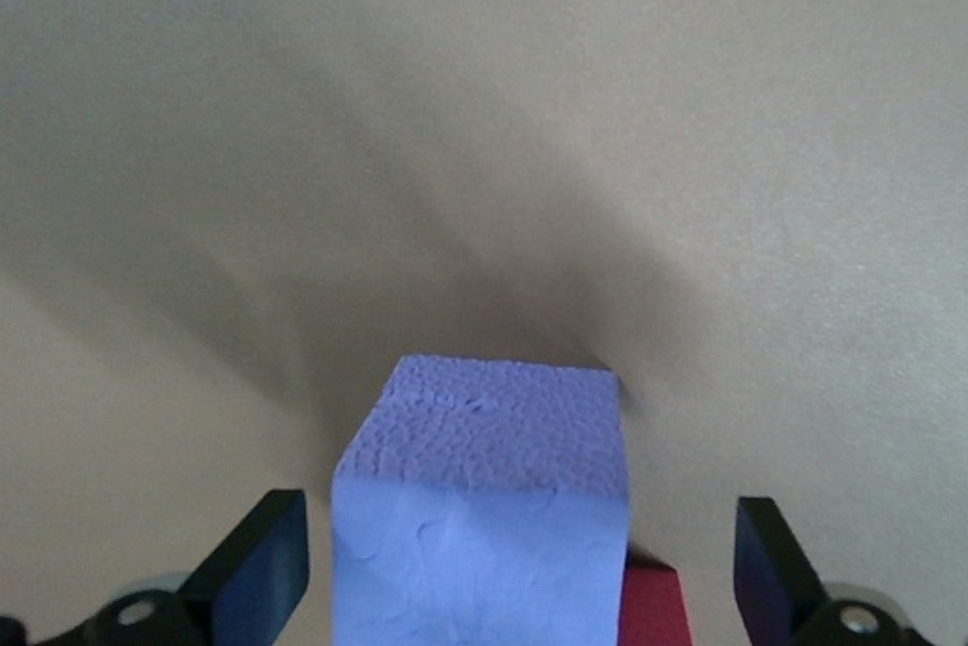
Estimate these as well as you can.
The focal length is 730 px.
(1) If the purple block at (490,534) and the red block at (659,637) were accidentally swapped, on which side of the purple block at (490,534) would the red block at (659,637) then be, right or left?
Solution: left
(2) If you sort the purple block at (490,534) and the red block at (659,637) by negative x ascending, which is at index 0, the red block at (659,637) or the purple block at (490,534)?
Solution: the red block
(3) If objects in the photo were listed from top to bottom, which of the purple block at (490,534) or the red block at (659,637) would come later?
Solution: the red block
